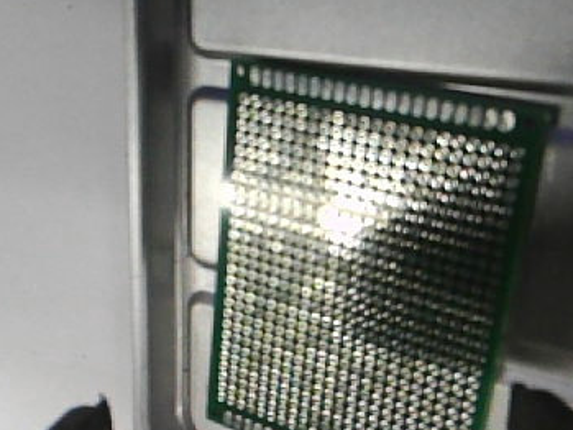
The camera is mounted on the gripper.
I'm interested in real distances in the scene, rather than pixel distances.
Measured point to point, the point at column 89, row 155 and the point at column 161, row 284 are 35 millimetres apart.
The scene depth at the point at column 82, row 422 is 106 millimetres.
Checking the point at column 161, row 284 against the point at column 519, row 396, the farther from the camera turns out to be the point at column 161, row 284.
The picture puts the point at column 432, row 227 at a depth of 143 millimetres.
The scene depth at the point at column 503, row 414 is 146 millimetres.
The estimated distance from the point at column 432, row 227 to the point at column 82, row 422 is 69 millimetres.
